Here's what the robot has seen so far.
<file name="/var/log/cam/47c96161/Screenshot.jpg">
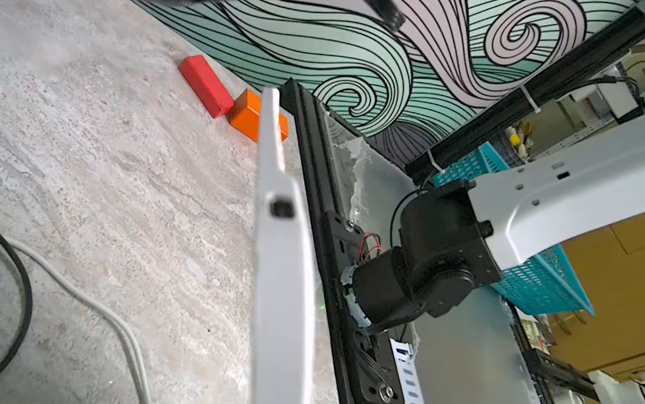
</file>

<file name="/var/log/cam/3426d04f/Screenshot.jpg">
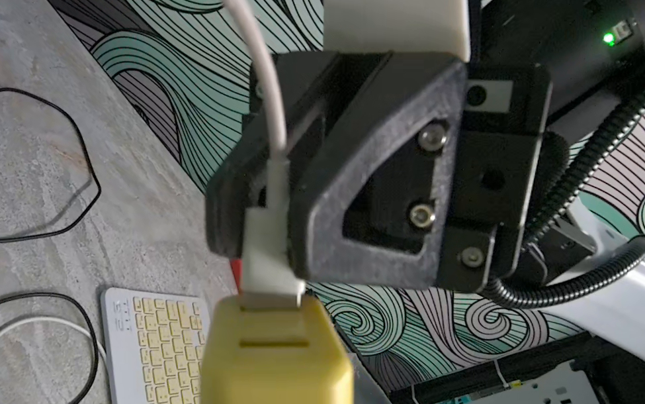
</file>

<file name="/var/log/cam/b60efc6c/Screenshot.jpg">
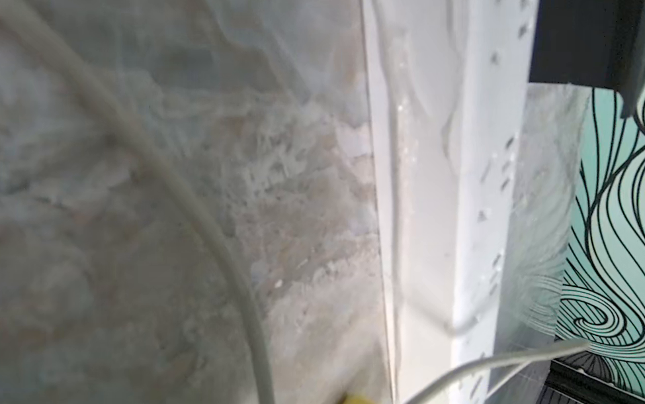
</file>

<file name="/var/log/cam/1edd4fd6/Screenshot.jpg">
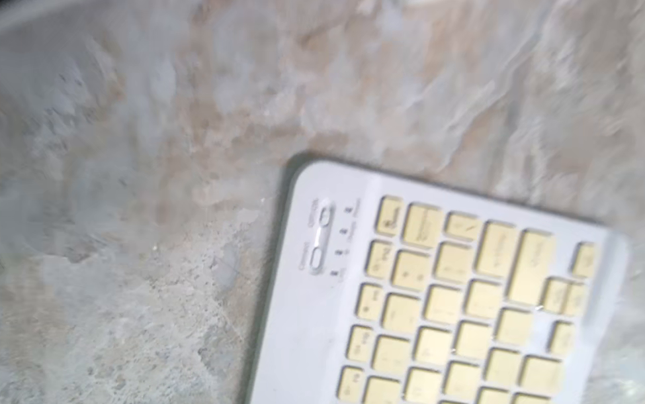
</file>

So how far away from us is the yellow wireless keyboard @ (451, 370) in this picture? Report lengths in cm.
20.5
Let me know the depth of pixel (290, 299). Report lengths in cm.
17.9
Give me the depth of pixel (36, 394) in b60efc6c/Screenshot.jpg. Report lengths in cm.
6.5
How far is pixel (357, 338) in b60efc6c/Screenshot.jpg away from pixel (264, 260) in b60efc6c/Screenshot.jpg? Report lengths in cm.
6.3
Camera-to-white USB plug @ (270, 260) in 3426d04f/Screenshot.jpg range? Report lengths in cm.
9.7
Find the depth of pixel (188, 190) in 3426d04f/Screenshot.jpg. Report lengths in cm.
60.7
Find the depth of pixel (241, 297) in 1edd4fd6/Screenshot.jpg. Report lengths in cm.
17.7
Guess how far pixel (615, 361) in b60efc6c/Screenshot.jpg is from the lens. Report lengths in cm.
64.4
